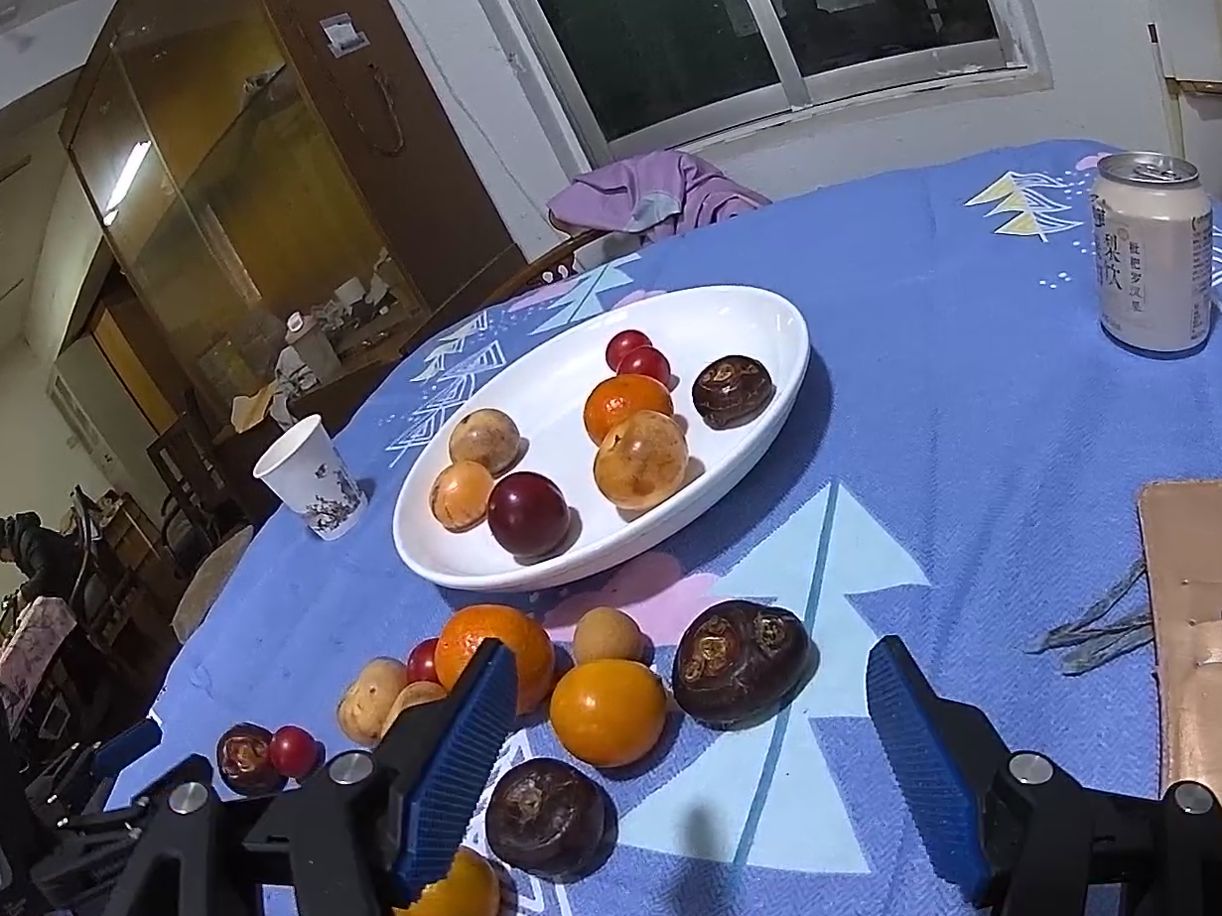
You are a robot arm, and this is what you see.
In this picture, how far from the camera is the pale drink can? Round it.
0.20 metres
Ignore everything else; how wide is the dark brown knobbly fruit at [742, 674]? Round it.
0.04 metres
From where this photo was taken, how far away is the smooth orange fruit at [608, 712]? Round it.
0.18 metres
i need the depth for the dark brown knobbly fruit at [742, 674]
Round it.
0.19 metres
